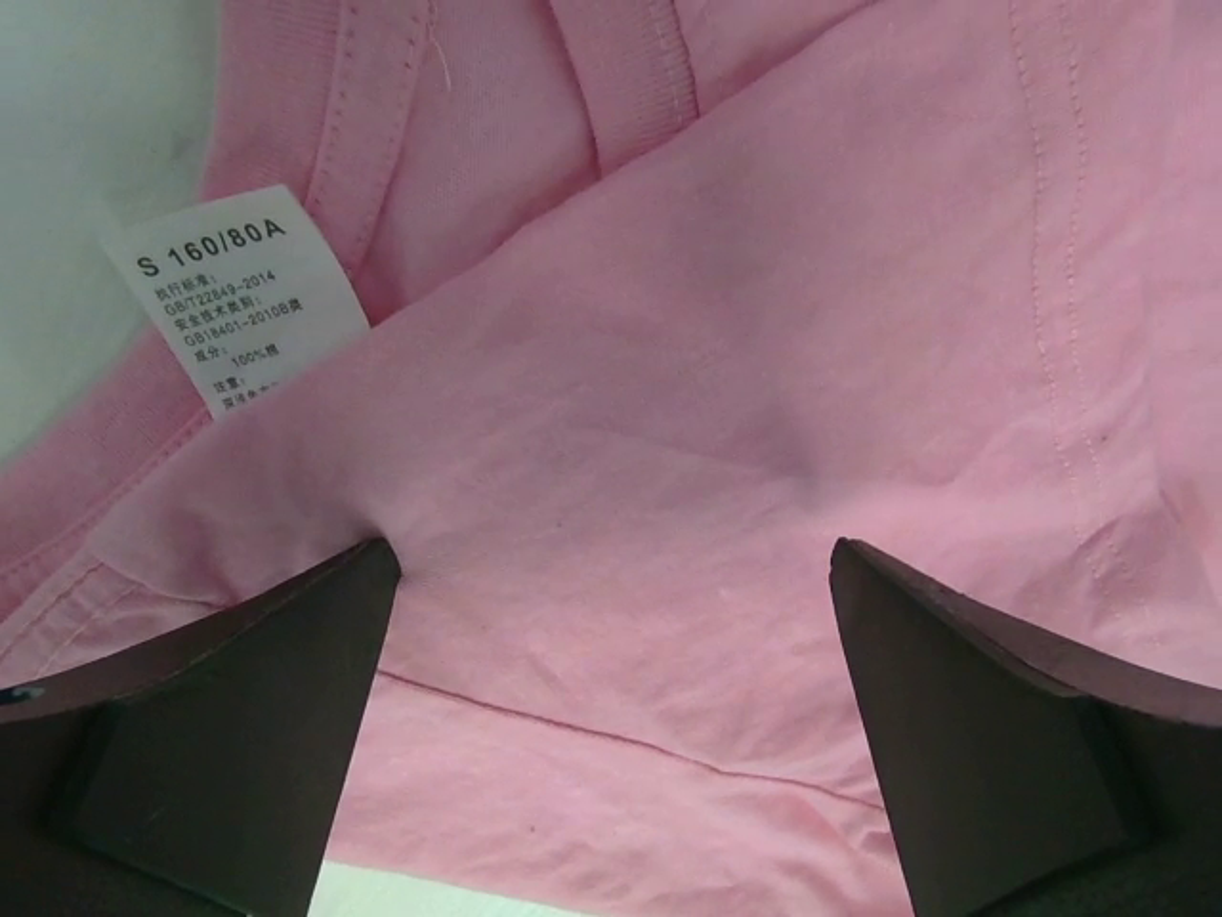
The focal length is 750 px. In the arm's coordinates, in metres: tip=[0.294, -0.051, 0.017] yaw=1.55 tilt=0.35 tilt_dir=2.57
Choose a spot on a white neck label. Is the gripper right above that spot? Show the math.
White neck label: at (233, 297)
Where the gripper would land: (605, 547)
Error right in the picture ≈ -0.056 m
Error up in the picture ≈ 0.056 m
Picture right, in the arm's axes = (cos(yaw), sin(yaw)) = (cos(1.55), sin(1.55)) = (0.021, 1.000)
Picture up, in the arm's axes = (-sin(yaw), cos(yaw)) = (-1.000, 0.021)
Move = error right × picture right + error up × picture up = -0.056 × (0.021, 1.000) + 0.056 × (-1.000, 0.021) = (-0.057, -0.055) m
New position = tip + move = (0.294, -0.051) + (-0.057, -0.055) = (0.237, -0.106) m
Length of the move = √((-0.057)² + (-0.055)²) = 0.079 m
Lined up (within 0.02 m)? 0.079 ≥ 0.02, so no
